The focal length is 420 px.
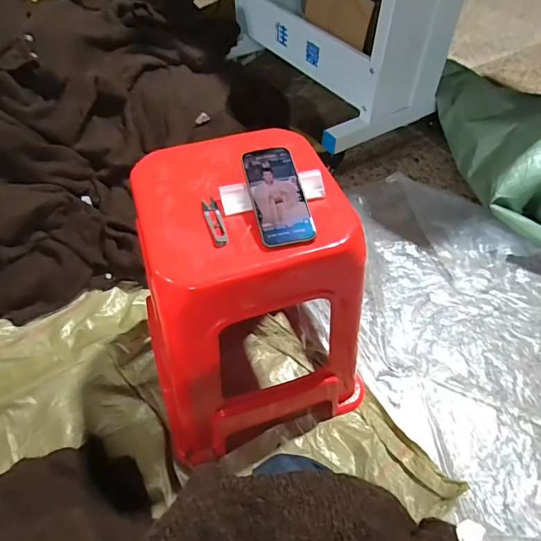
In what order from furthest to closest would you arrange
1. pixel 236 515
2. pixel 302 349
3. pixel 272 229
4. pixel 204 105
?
1. pixel 204 105
2. pixel 302 349
3. pixel 272 229
4. pixel 236 515

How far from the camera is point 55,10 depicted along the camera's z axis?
3.911ft

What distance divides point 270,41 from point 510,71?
117.7 centimetres

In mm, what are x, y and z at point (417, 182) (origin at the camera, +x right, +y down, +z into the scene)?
(495, -296, 1426)

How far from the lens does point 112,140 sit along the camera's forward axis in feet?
3.736

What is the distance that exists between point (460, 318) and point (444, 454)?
0.360 m

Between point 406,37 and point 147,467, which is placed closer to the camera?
point 147,467

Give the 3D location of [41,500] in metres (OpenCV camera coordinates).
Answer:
(-0.391, 0.392, 0.720)

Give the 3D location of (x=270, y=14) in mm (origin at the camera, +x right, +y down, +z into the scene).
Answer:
(-1, -960, 1582)

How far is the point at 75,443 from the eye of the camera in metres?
0.892

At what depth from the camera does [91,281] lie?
3.678 feet

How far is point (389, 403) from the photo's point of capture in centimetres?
95.2

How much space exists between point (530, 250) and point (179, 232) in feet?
3.527

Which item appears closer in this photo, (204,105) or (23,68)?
(23,68)

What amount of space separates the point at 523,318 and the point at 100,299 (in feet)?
3.652

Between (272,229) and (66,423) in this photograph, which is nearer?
(272,229)

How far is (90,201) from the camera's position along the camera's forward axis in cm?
112.7

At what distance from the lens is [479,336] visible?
106.8 centimetres

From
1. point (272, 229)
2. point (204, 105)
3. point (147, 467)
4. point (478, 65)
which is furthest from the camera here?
point (478, 65)

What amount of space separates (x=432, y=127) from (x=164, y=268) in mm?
1412

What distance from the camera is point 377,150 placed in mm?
1619

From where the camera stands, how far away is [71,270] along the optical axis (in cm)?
108.3

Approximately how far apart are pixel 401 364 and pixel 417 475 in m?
0.252
